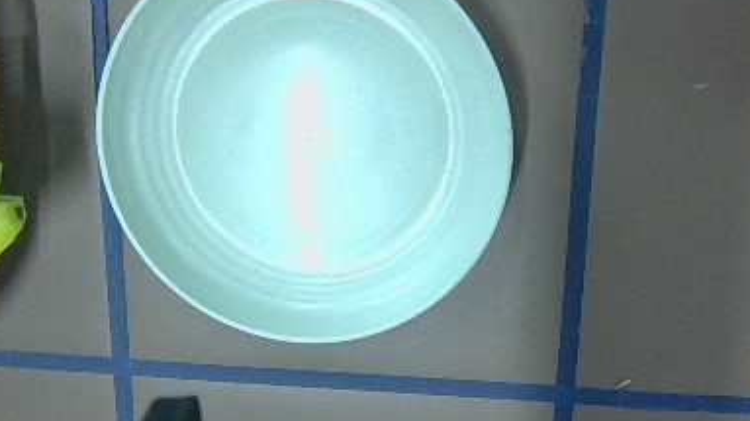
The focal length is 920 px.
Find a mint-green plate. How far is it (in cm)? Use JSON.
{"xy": [306, 132], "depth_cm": 44.5}
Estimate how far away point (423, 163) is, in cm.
44.3
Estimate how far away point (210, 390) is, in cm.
49.5
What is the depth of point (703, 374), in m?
0.47
